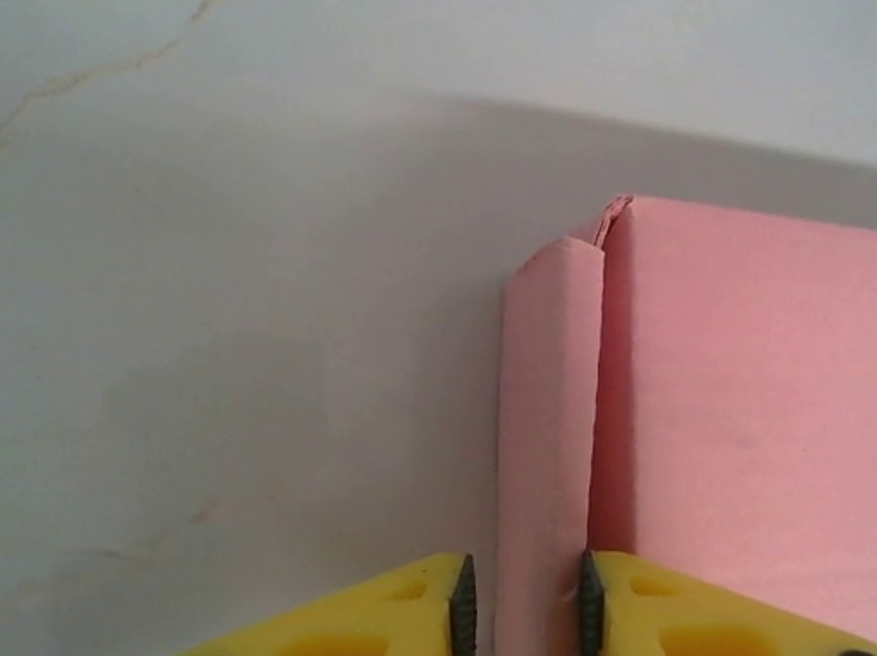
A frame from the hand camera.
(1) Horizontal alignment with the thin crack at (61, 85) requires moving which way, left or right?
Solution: It's left for the thin crack at (61, 85).
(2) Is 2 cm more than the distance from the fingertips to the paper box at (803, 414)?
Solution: No
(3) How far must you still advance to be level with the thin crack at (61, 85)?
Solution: Approximately 43 mm.
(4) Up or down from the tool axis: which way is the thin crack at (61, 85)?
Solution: It's up.
